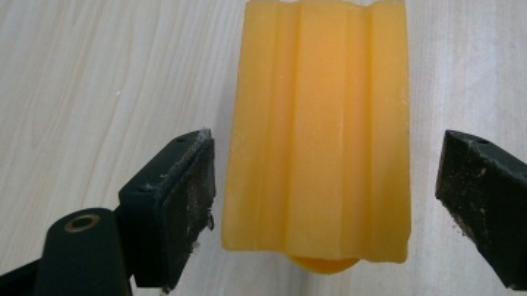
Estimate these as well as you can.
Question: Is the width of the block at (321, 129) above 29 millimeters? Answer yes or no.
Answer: yes

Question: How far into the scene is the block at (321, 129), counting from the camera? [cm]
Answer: Somewhere near 12.4 centimeters.

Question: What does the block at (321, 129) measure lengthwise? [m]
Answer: Roughly 0.117 meters at its longest.

